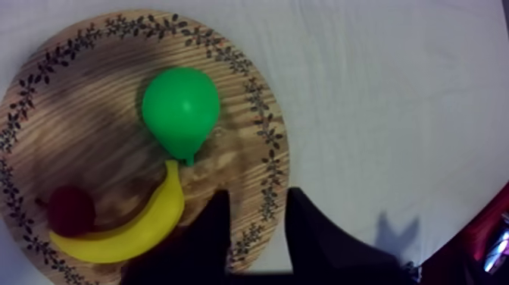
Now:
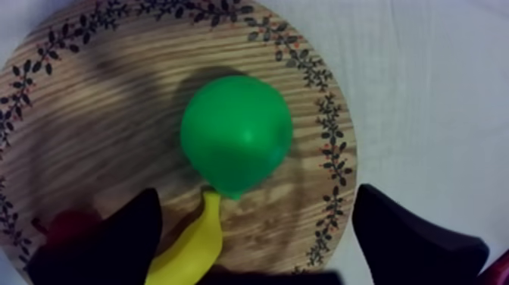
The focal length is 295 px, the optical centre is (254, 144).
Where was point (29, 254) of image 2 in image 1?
[32, 233]
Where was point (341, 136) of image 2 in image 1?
[267, 108]
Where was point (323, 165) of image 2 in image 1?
[257, 133]
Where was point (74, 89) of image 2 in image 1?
[66, 92]
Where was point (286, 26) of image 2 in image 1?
[212, 32]
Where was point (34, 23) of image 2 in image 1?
[32, 48]
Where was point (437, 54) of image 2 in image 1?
[347, 38]
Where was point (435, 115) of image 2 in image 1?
[355, 87]
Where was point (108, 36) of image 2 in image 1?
[88, 53]
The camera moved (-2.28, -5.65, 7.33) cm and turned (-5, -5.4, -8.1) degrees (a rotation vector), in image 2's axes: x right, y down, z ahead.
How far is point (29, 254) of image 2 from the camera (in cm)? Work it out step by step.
Same point in image 1: (32, 233)
Lens distortion: too large to triangulate
Estimated depth: about 18.7 cm
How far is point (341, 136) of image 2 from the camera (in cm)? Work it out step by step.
Same point in image 1: (267, 108)
Lens distortion: small
Corrected for the turn = (267, 108) rotated by (5, 5.4, 8.1) degrees = (302, 85)
Parallax in y = 85 - 136 = -51 px
Pixels from centre = 85 - 144 = -59 px
Depth = (focal length * move down - pixels from centre * move ahead) / parallax = (295 * (-5.65) - (-59) * 7.33) / (-51) = (-1666.75 - (-432.47)) / (-51) = -1234.28 / (-51) = 24.2 cm
